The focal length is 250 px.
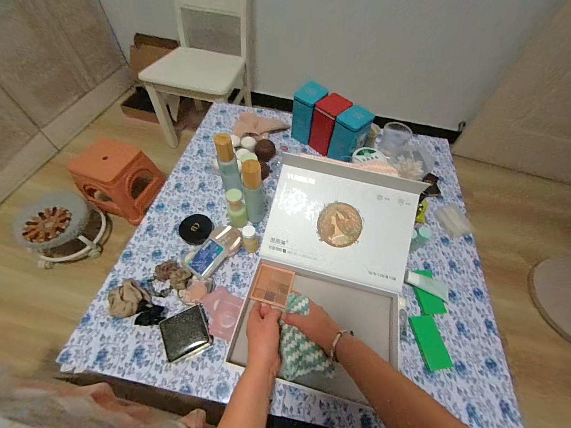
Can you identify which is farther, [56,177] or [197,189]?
[56,177]

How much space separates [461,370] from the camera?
457 mm

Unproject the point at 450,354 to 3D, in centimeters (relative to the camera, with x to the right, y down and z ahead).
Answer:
(31.0, 26.4, 47.0)

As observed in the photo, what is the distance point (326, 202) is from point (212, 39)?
1.34 meters

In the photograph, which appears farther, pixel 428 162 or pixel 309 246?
pixel 428 162

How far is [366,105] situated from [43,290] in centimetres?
202.0

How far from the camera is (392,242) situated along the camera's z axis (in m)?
0.50

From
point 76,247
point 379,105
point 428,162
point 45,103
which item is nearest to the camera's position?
point 428,162

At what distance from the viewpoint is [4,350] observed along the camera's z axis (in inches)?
34.43

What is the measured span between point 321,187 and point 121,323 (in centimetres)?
46.1

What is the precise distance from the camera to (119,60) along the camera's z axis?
1656mm

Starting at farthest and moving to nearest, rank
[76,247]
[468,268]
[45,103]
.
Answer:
[45,103] → [76,247] → [468,268]

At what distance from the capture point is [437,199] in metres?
0.68

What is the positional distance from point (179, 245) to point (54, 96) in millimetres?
1480

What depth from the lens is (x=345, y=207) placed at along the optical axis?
20.13 inches

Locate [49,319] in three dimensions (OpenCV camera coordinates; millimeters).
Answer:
(-917, 412, 972)

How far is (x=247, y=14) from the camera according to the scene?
4.210 ft

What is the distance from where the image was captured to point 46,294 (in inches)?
39.67

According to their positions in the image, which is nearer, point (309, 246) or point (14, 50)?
point (309, 246)

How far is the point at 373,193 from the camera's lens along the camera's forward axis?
20.18 inches

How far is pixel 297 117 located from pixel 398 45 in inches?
42.09

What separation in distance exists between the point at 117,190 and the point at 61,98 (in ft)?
2.70

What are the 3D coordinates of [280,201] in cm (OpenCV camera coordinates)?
(-1.1, -2.5, 51.9)
